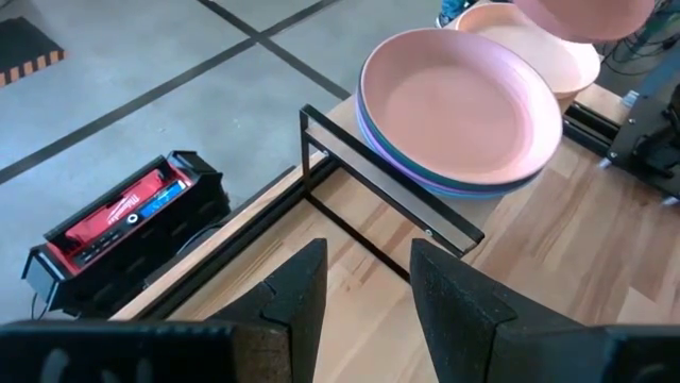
<question>Where does the pale pink plate @ (x=461, y=104) sit, left or right, with respect to the gripper?</question>
<answer>right</answer>
<question>After a 6 inches push forward along its pointing axis, is the end effector still shy of the pale pink plate @ (x=461, y=104)?</question>
<answer>yep</answer>
<question>Which vertical adjustment, up or down in the camera picture, aims the jaws straight at the pale pink plate @ (x=461, y=104)?</question>
<answer>up</answer>
